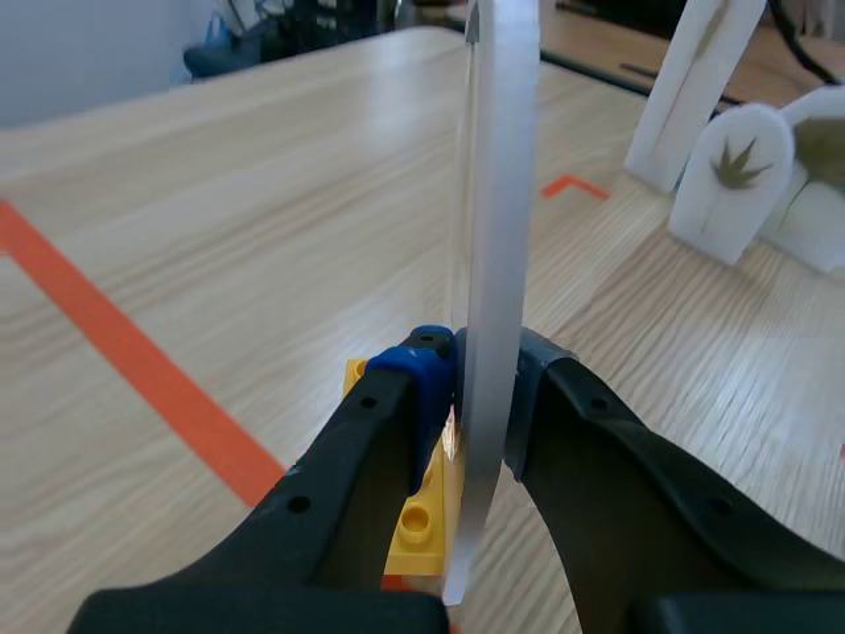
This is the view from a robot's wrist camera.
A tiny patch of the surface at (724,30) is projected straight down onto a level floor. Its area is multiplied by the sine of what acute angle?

approx. 2°

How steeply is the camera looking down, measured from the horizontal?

approx. 44°

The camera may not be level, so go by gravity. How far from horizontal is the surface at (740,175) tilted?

approx. 85°

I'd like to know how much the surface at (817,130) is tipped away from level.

approx. 77°

